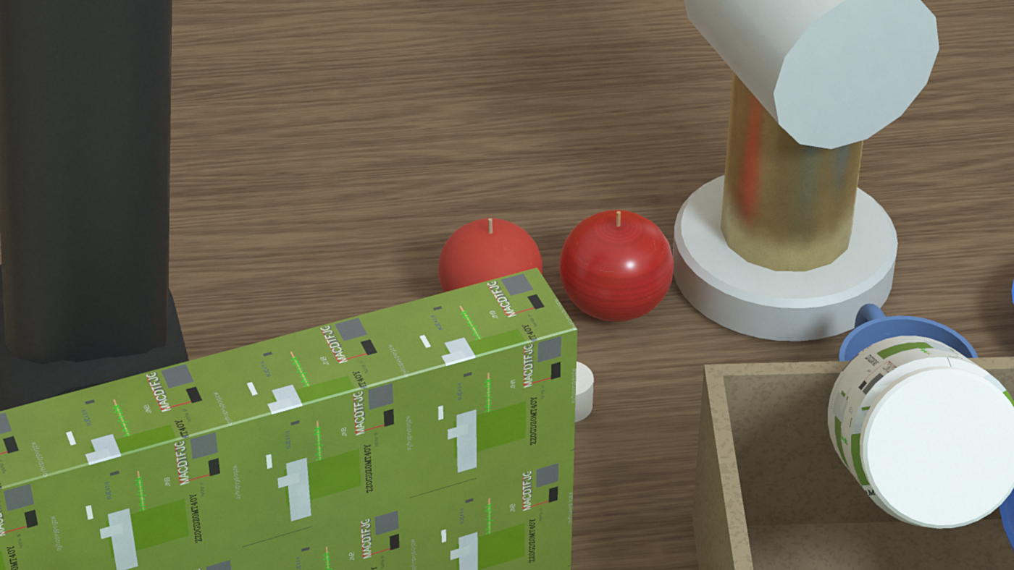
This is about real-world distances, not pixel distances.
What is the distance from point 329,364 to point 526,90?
1.809 feet

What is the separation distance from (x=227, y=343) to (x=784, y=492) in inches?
14.32

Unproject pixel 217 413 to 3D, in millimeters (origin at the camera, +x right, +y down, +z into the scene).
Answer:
(-137, 61, 1094)

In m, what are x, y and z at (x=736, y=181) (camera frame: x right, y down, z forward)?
(0.140, -0.063, 1.411)

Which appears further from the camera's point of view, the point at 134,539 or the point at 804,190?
the point at 804,190

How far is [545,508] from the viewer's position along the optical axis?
1216 millimetres

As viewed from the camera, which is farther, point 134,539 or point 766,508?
point 766,508

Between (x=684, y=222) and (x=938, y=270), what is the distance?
168 millimetres

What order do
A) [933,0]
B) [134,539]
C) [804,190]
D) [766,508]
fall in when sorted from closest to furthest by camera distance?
[134,539], [766,508], [804,190], [933,0]

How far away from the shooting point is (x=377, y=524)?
1172 mm

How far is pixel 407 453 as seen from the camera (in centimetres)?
114.8

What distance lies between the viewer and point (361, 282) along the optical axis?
1.48 m

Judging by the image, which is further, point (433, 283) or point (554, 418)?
point (433, 283)

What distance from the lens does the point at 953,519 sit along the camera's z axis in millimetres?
1125

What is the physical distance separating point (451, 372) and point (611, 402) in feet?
0.93

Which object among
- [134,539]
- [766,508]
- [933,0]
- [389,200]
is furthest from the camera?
[933,0]

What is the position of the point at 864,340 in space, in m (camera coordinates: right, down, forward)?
(0.206, 0.032, 1.337)

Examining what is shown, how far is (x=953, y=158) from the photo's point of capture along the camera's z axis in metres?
1.57

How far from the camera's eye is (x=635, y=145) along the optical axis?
158.4 cm

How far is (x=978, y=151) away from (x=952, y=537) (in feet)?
1.20

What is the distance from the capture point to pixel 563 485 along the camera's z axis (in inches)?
47.61

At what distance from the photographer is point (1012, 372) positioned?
1.24 m

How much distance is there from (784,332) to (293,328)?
0.997ft
